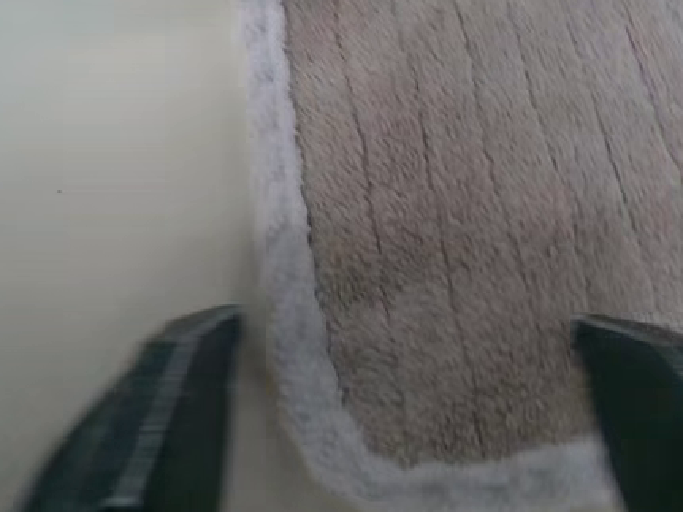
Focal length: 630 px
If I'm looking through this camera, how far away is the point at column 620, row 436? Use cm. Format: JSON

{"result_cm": 8.4}

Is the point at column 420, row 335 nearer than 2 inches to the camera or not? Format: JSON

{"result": false}

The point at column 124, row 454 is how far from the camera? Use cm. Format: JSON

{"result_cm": 6.3}

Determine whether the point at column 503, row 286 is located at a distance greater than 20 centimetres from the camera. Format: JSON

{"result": false}

